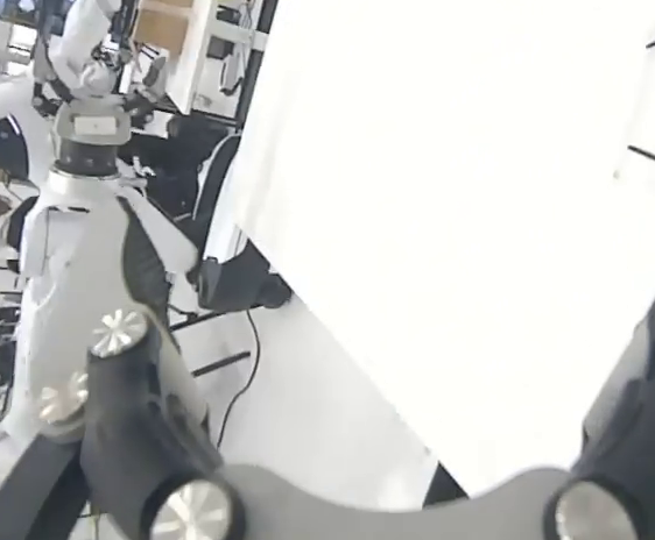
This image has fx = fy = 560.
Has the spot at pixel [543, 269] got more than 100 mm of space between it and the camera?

yes

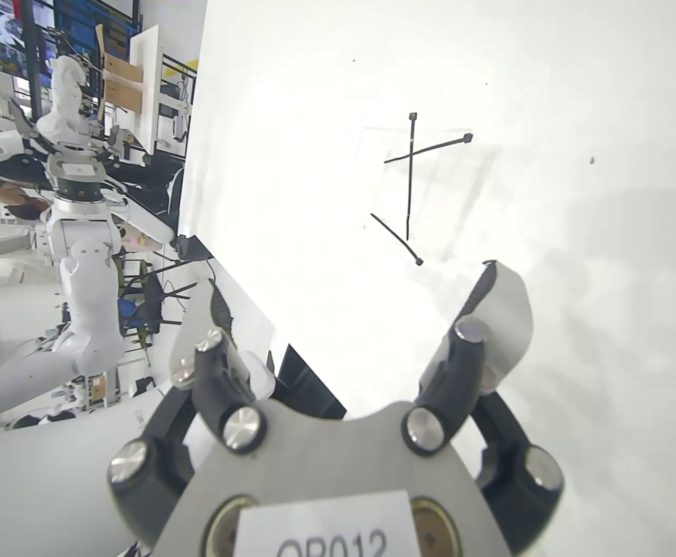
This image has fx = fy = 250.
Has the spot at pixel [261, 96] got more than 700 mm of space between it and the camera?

no

